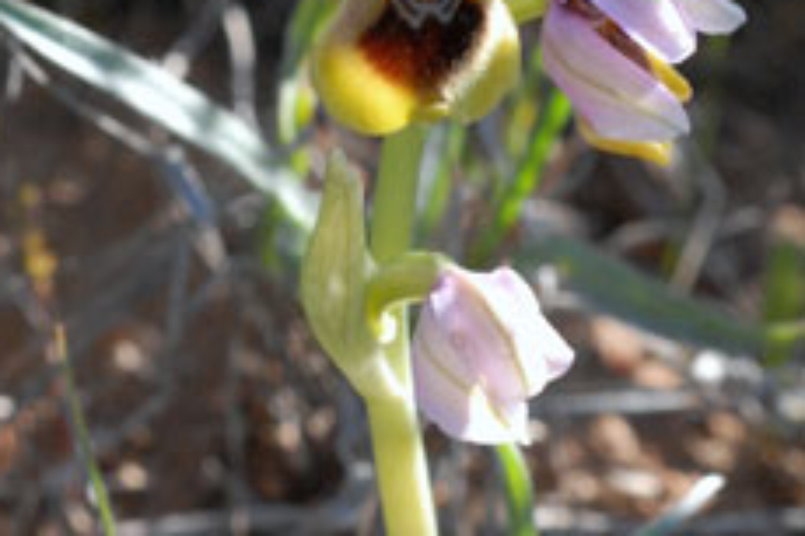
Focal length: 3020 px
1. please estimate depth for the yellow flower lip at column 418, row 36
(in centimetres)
23.9 centimetres
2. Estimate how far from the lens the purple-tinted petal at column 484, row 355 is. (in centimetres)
24.2 centimetres
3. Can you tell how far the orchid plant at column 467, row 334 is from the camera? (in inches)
9.5 inches
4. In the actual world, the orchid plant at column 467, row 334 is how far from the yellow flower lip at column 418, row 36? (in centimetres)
2.4 centimetres
